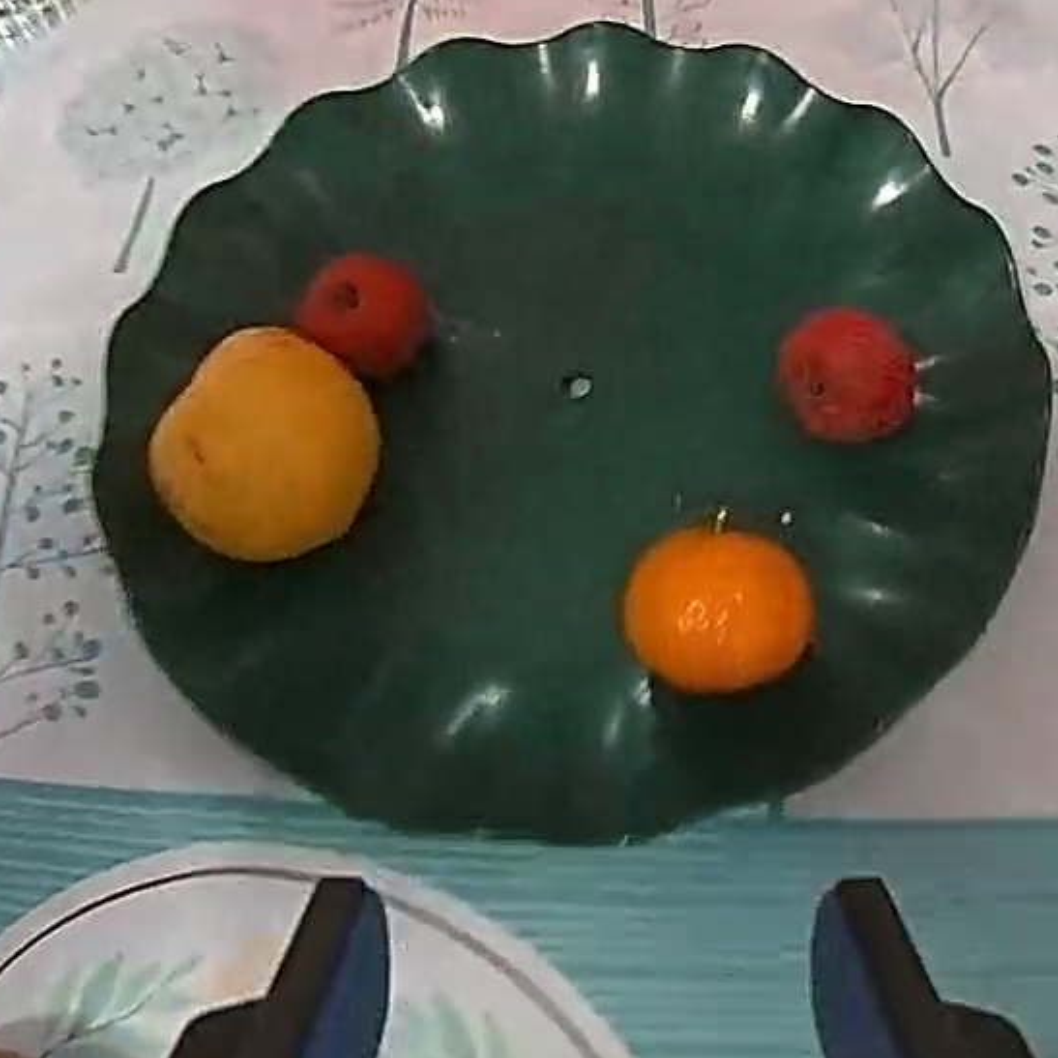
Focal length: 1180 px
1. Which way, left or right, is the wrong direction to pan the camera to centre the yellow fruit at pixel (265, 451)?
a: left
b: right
b
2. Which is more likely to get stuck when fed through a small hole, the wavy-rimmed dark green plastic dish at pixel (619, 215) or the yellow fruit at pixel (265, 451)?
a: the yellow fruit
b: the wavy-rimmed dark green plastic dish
b
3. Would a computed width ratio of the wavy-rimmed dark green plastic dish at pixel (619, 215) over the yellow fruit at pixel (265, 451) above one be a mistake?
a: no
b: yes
a
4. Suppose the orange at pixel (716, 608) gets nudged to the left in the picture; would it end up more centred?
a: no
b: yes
b
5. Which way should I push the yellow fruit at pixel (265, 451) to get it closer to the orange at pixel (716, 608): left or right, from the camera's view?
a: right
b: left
a
